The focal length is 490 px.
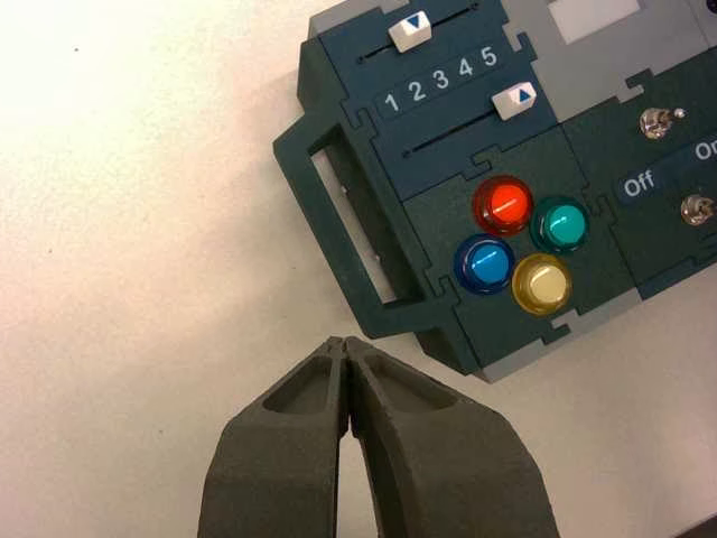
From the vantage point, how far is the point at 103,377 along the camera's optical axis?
0.316 metres

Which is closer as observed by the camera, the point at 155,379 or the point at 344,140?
the point at 344,140

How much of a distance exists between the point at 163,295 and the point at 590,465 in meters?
0.333

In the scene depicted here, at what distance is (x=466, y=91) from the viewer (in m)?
0.268

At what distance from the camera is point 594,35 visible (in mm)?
281

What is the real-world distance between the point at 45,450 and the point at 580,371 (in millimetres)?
383

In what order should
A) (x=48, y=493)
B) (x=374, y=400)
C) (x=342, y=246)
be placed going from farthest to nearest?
1. (x=48, y=493)
2. (x=342, y=246)
3. (x=374, y=400)

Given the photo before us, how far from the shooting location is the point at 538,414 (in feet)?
1.197

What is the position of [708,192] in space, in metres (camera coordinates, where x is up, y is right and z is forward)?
(0.043, 0.195, 0.290)

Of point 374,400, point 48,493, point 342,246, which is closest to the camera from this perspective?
point 374,400

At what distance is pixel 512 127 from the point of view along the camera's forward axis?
0.272 meters

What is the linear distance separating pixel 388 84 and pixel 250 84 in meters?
0.122

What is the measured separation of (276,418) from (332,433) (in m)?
0.011

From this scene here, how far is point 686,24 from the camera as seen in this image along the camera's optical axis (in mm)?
290

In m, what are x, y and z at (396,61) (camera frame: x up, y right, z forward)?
(0.111, 0.019, 0.261)

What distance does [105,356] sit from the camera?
12.47 inches

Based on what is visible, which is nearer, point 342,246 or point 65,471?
point 342,246

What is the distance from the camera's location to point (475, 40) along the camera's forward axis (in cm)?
26.9

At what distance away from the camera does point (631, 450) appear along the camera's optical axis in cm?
37.6

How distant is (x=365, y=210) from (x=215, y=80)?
15.0 centimetres

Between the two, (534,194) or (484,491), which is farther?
(534,194)

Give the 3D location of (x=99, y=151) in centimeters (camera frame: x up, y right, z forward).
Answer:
(8.1, -17.8, 31.8)

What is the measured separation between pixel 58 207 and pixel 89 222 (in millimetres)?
23
